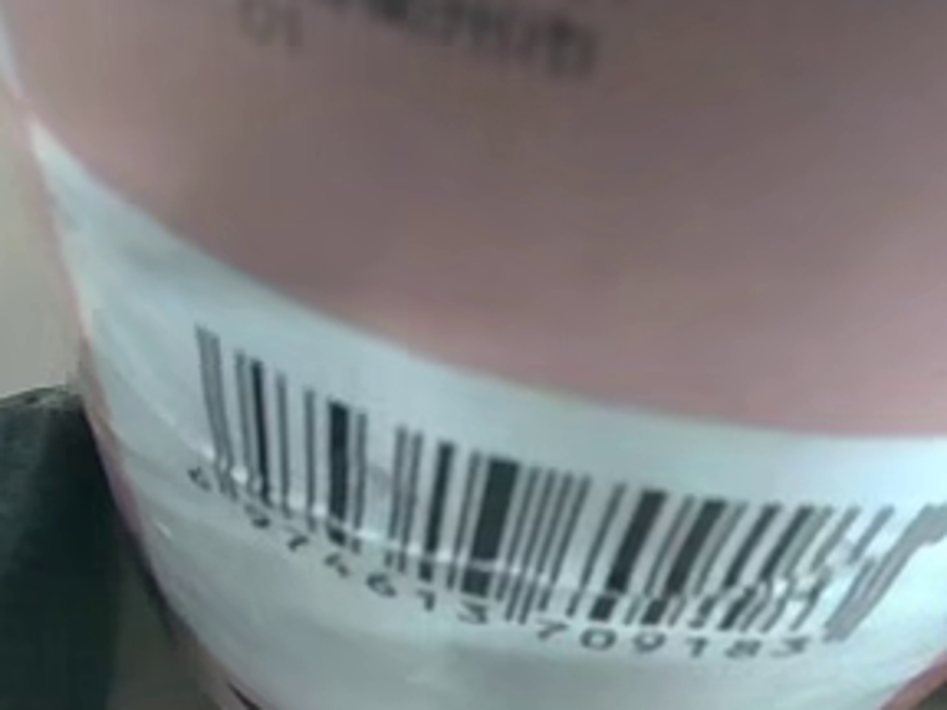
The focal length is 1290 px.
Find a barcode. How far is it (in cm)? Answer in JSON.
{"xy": [527, 540], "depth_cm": 5.4}
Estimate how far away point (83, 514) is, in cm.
8.0
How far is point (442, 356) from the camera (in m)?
0.05
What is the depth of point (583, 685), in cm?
6.1
